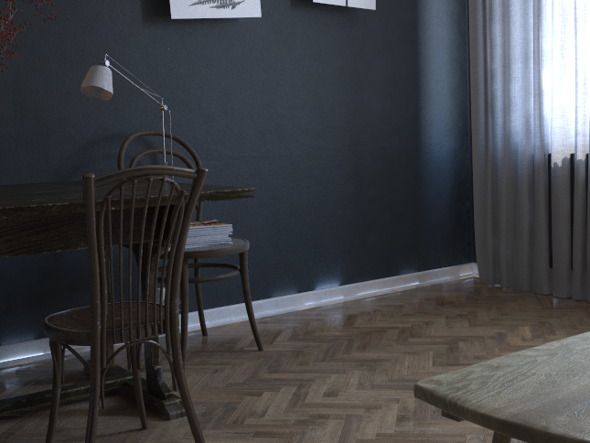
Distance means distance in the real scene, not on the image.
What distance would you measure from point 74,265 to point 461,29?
8.54ft

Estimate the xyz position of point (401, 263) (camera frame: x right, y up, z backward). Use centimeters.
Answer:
(60, -23, -453)

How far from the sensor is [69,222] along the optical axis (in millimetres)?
2416

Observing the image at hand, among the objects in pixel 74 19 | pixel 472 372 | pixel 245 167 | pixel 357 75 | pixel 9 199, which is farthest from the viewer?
pixel 357 75

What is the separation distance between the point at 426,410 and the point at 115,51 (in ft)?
6.59

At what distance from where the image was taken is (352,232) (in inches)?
170

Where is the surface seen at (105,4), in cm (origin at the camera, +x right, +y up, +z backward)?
(-80, 92, -346)

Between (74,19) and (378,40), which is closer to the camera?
(74,19)

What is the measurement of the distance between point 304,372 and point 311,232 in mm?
1226

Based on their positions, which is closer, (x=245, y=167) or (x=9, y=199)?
(x=9, y=199)

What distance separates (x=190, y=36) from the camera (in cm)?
370

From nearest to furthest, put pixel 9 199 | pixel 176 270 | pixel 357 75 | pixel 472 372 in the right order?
pixel 472 372, pixel 176 270, pixel 9 199, pixel 357 75

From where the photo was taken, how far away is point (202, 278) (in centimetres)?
318

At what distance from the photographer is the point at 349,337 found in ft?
11.6

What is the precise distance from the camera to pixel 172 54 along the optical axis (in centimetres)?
365

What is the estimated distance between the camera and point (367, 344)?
339 cm

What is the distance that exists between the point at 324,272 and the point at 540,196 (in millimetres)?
1191

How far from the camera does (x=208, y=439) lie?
2.41m

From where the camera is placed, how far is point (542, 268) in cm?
419

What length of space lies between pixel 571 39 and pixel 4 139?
8.82 ft

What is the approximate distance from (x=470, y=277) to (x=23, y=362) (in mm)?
2585

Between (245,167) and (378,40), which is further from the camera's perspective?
(378,40)

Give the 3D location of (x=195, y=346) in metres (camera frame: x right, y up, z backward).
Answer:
(-0.42, -0.53, -3.48)
